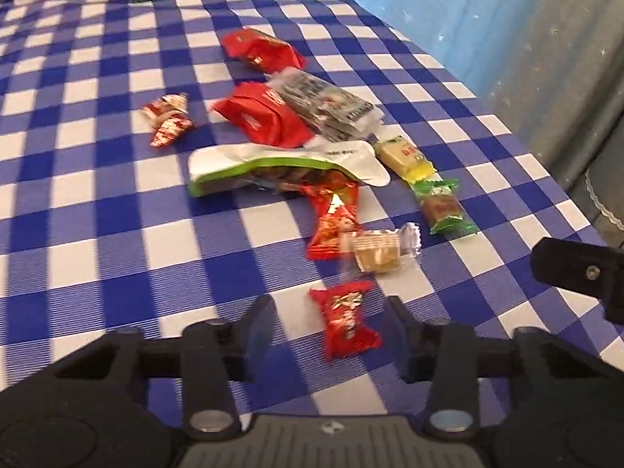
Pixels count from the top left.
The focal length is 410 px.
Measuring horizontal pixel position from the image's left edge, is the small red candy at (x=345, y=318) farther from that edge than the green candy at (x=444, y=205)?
No.
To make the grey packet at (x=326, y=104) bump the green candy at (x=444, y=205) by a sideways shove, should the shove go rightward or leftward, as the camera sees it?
Rightward.
